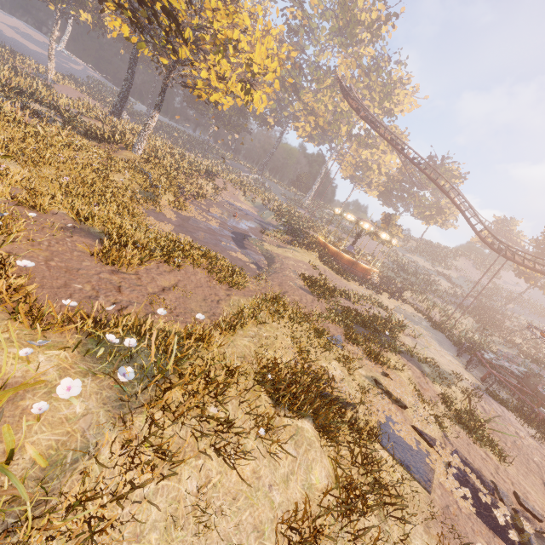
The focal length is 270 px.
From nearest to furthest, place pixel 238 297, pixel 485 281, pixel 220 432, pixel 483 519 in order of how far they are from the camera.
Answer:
pixel 220 432 < pixel 483 519 < pixel 238 297 < pixel 485 281

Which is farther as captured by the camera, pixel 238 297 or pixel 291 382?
pixel 238 297

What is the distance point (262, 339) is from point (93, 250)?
531cm

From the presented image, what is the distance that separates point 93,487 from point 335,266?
23171mm

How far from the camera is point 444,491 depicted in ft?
20.9

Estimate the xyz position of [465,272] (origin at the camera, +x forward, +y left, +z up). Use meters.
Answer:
(56.66, -40.10, 0.09)

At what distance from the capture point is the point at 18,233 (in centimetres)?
627

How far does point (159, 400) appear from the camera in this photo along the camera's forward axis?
409 centimetres

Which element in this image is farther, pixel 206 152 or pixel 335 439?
pixel 206 152

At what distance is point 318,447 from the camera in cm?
538

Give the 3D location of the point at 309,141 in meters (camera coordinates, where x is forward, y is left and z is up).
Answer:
(66.50, -9.04, 31.90)

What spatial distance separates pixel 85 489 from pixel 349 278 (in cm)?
2198

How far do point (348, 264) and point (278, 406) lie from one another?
80.4 feet

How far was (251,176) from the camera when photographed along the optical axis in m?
63.1

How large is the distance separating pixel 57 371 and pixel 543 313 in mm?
67705

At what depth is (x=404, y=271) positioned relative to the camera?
142ft

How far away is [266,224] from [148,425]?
1182 inches

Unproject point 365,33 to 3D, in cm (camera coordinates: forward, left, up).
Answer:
(5172, -1770, 4533)

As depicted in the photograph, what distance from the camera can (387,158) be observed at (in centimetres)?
6372

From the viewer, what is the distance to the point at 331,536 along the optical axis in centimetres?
426

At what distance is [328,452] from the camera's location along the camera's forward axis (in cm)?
554

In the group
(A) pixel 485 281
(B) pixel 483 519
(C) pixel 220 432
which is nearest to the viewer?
(C) pixel 220 432

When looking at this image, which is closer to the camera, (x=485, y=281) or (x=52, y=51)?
(x=52, y=51)
